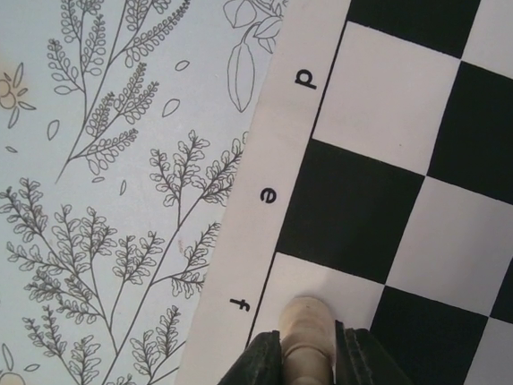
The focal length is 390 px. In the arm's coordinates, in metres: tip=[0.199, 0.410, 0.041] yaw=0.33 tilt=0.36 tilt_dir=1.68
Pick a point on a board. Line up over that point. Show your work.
Board: at (501, 141)
Going straight down, the gripper lands at: (316, 352)
Gap right in the image ≈ 0.060 m
Gap up in the image ≈ 0.055 m
Image right, in the arm's axes = (cos(yaw), sin(yaw)) = (cos(0.33), sin(0.33)) = (0.946, 0.324)
Image up, in the arm's axes = (-sin(yaw), cos(yaw)) = (-0.324, 0.946)
Move = gap right × image right + gap up × image up = 0.060 × (0.946, 0.324) + 0.055 × (-0.324, 0.946) = (0.039, 0.071) m
Goal = tip + move = (0.199, 0.410) + (0.039, 0.071) = (0.238, 0.481) m
Distance to move = √(0.039² + 0.071²) = 0.081 m
Lined up to begin with (within 0.02 m)? 0.081 ≥ 0.02, so no
